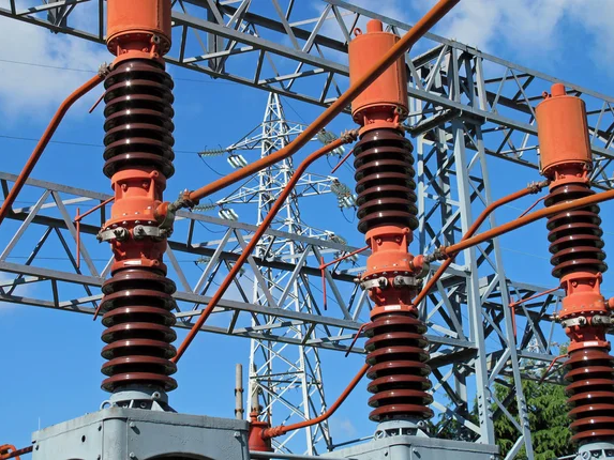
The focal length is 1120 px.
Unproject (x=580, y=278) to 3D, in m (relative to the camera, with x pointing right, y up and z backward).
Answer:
(3.13, -0.56, -12.88)

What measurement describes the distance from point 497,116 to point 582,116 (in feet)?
31.0

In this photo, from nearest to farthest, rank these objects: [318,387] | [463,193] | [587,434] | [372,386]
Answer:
[372,386] → [587,434] → [463,193] → [318,387]

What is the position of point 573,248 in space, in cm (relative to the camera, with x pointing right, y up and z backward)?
(307, -22, -1294)

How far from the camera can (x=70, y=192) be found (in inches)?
754

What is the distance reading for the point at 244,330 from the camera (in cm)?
2235

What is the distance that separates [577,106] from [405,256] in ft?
14.1

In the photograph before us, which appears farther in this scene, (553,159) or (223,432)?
(553,159)

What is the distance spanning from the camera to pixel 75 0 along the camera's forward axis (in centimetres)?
1763

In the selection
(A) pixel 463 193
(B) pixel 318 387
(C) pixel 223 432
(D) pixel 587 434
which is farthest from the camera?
(B) pixel 318 387

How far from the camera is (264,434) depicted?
15.2 meters

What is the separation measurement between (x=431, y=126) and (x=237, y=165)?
68.9 ft

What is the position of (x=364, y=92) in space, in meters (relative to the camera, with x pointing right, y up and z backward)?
(0.58, 1.38, -11.26)

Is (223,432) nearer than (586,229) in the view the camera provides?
Yes

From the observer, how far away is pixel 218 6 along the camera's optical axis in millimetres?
19759

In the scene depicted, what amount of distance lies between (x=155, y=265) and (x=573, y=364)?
236 inches

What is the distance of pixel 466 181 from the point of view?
2176 cm

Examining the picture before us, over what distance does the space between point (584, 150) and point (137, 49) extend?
644cm

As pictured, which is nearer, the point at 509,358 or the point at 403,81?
the point at 403,81

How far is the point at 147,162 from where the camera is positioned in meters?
8.60

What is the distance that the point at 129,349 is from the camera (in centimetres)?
806

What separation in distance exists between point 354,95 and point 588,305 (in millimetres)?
6486

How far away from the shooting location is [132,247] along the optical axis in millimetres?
8409
